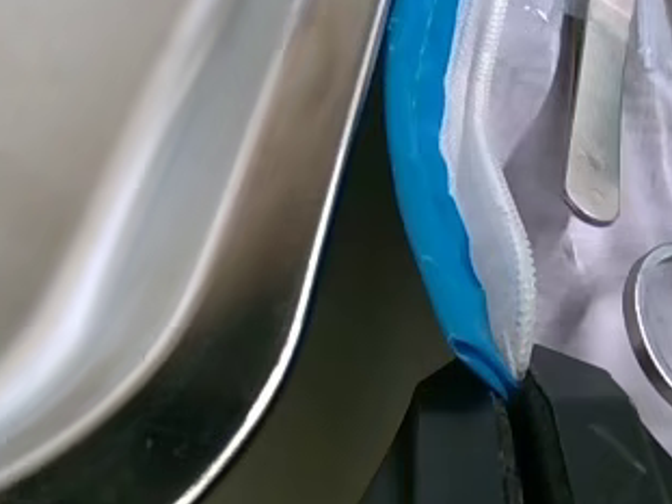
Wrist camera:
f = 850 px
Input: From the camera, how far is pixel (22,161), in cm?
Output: 12.1 centimetres.
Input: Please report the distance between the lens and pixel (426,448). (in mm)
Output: 71 millimetres.
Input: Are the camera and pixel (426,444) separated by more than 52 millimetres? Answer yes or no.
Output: Yes.
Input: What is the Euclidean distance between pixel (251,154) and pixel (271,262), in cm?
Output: 2.2 centimetres.
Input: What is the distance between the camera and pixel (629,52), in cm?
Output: 13.6 centimetres.
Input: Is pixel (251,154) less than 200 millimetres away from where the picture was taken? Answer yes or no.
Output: Yes.
